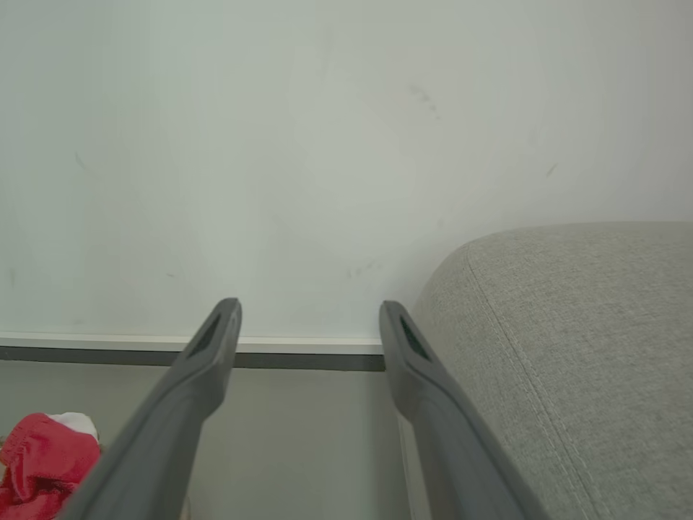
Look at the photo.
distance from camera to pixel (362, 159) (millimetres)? 440 millimeters
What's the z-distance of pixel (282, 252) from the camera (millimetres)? 501 millimeters
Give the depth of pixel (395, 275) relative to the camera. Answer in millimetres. 522 millimeters
